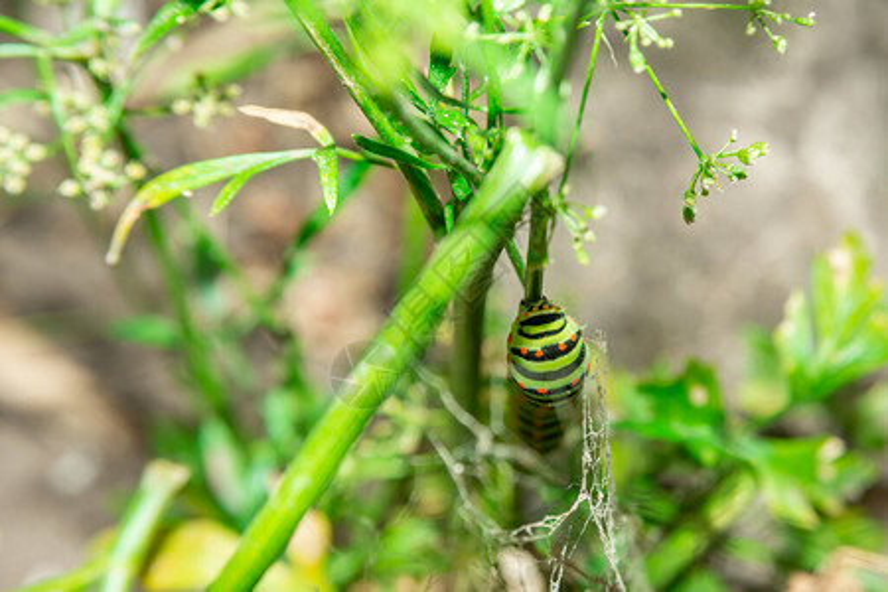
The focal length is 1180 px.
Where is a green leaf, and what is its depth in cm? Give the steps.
Pixel: (190, 184)
Edges: (115, 227), (314, 150)
Span in the image = sqrt((314 - 115)^2 + (227 - 150)^2) = 213 px
Actual span ≈ 2.2 cm
Distance from the camera = focal length * actual span / span in the image = 1180 * 2.2 / 213 = 12.2 cm
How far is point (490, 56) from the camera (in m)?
0.106
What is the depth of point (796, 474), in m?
0.173
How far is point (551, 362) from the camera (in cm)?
11.7
